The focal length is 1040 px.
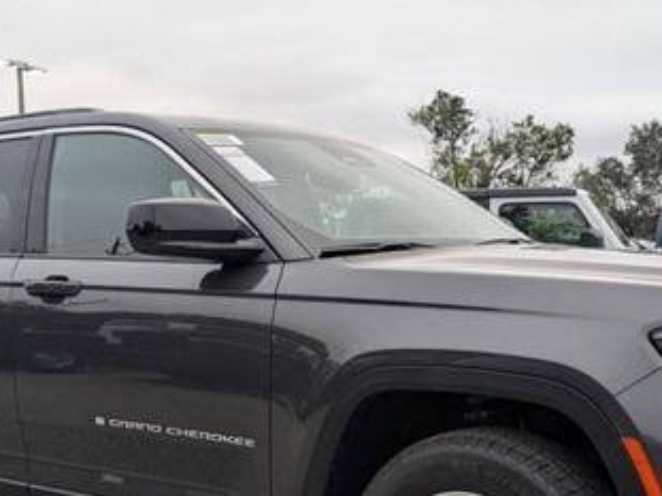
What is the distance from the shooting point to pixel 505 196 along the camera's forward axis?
32.9 feet

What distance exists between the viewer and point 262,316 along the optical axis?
3.15 metres

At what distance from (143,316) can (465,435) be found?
3.86ft

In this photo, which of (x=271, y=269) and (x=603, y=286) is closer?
(x=603, y=286)

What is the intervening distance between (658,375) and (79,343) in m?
1.96

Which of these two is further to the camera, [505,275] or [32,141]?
[32,141]

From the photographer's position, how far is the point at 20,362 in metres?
3.73

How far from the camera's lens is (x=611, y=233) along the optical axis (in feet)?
30.2

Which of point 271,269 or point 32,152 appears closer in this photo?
point 271,269

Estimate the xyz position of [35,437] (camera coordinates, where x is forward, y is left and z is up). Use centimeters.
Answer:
(371, 107, -68)

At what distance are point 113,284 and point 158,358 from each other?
34cm

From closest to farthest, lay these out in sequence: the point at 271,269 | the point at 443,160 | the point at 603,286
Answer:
the point at 603,286
the point at 271,269
the point at 443,160

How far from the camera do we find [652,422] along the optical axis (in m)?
2.48

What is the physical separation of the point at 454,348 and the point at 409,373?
0.15 m

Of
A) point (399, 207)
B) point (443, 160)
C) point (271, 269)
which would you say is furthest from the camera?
point (443, 160)

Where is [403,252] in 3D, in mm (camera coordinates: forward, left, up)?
(3366, -235, -15)

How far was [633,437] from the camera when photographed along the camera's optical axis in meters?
2.50

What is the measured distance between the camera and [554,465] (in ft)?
8.74

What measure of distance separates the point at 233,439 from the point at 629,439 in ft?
4.07

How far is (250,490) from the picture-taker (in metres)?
3.16

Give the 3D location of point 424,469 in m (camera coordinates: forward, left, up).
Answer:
(2.80, -0.26, -0.61)

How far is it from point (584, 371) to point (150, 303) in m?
1.48

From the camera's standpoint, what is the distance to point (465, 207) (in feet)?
13.9
